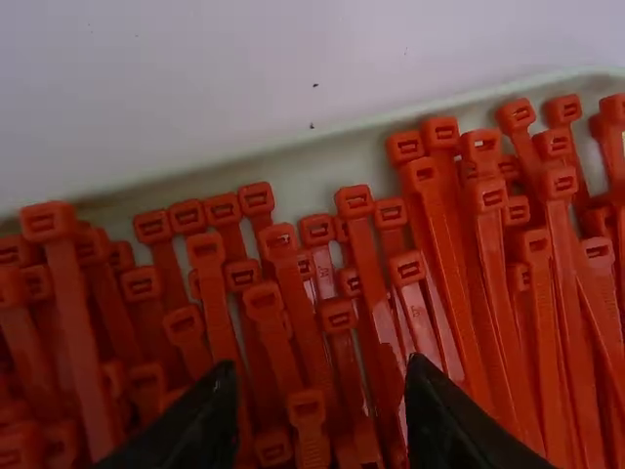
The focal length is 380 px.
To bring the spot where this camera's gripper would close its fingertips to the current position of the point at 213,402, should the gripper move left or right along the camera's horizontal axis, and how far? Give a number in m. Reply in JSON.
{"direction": "left", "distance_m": 0.021}

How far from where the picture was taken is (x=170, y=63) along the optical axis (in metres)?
0.109

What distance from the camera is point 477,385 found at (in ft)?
0.341

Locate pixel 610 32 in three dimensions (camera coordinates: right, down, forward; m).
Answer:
(0.101, -0.071, 0.132)

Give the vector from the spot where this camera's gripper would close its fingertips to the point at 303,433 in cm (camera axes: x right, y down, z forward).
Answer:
(-0.5, 1.5, 0.2)

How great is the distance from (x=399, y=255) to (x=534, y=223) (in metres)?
0.042

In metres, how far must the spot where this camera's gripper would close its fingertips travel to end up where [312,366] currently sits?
0.006

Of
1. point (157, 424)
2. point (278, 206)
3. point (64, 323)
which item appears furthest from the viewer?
point (278, 206)

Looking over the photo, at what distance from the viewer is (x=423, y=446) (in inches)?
3.20

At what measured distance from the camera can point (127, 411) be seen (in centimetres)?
9.2

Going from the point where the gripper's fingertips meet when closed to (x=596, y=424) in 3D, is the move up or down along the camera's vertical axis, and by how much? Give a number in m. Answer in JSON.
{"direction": "down", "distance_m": 0.020}

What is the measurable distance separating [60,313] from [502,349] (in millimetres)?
112

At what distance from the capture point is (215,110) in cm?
11.0

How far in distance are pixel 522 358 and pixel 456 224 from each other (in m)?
0.043

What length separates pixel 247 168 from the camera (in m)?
0.105

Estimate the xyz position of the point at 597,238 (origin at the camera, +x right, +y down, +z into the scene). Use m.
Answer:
(0.082, 0.000, 0.112)

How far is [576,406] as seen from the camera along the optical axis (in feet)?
0.358

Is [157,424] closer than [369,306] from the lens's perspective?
Yes

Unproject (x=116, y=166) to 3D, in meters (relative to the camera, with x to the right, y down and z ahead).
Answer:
(-0.056, -0.020, 0.104)

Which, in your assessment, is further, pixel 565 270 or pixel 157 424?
pixel 565 270

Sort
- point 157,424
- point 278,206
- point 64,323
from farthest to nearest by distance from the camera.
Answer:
point 278,206 > point 64,323 > point 157,424

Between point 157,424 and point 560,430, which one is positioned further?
point 560,430

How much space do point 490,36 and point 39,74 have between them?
0.137 metres

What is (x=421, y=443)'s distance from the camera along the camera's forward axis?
0.082 m

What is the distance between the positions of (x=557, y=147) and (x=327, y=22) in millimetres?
79

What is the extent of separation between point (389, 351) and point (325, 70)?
0.276ft

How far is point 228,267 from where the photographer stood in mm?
100
